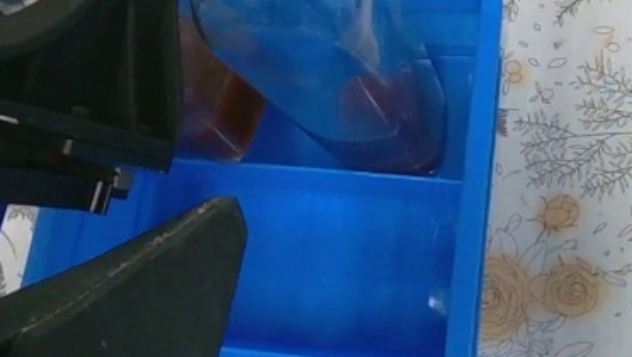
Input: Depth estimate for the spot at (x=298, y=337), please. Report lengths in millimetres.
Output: 392 mm
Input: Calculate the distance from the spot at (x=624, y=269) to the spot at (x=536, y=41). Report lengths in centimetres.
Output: 13.1 cm
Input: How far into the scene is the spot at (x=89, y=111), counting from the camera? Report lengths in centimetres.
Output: 22.9 cm
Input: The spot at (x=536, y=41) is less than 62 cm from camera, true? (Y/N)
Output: Y
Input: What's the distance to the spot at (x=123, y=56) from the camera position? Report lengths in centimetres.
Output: 23.6 cm
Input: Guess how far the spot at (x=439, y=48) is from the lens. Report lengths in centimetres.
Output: 36.8 cm
